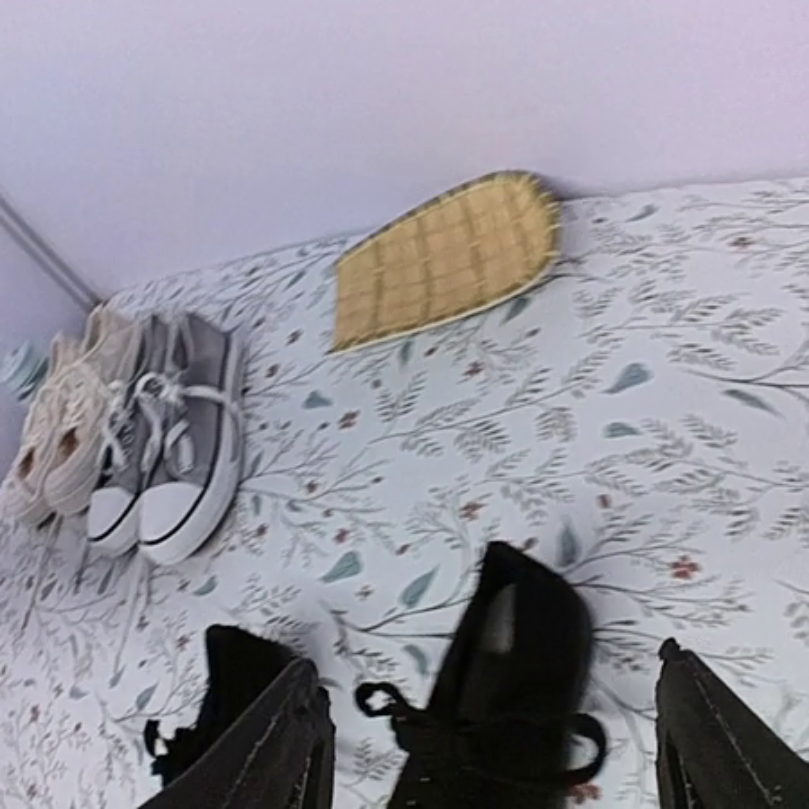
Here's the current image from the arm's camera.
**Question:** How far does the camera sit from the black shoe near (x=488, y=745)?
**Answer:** Approximately 0.229 m

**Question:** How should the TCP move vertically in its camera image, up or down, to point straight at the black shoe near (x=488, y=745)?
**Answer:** Down

